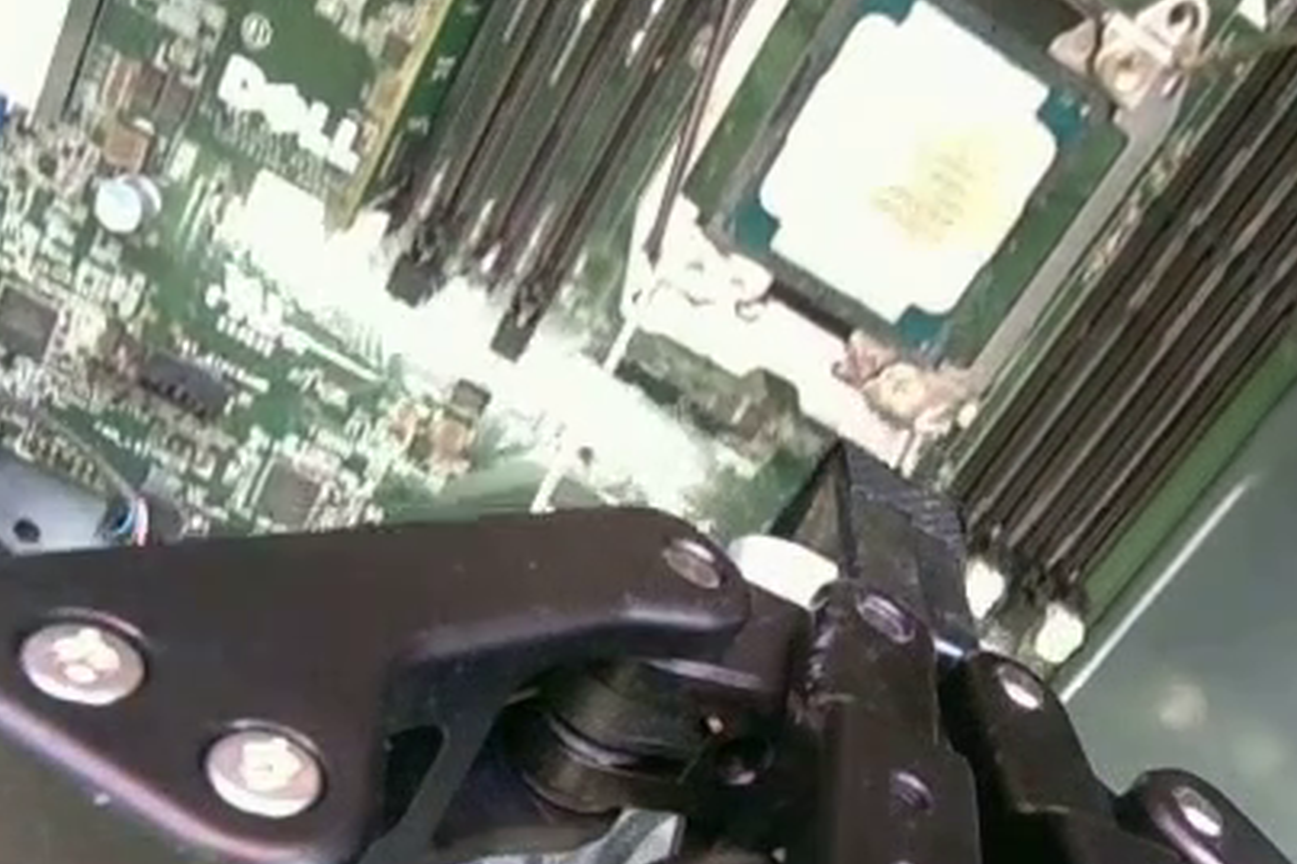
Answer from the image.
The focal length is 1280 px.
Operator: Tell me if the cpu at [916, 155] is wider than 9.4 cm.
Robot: no
